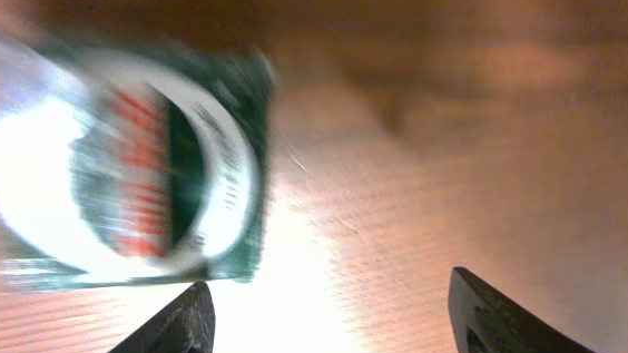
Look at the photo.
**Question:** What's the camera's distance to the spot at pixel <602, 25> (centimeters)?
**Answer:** 13.2 cm

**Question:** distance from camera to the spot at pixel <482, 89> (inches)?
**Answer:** 5.2 in

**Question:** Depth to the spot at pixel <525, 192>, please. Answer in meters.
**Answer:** 0.151 m

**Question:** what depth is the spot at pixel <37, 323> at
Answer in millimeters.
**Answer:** 129 mm

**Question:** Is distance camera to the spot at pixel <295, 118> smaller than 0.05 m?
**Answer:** no

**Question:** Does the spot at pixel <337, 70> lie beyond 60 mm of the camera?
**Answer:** yes

